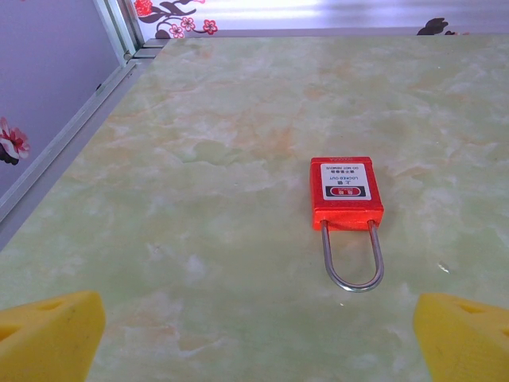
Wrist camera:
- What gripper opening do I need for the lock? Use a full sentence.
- To grasp the lock, the gripper must open about 38 mm.
